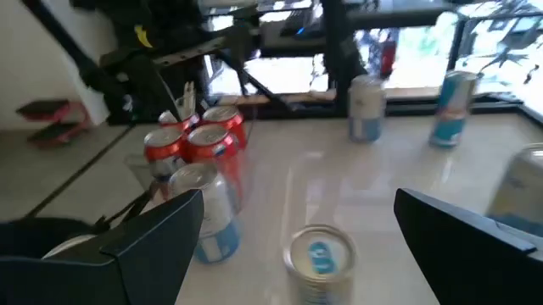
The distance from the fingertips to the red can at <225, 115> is 35 centimeters.
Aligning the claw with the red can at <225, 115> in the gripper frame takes 9 centimeters left and 4 centimeters down.
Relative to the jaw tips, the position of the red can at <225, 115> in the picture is higher.
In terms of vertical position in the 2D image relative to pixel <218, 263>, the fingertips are further up.
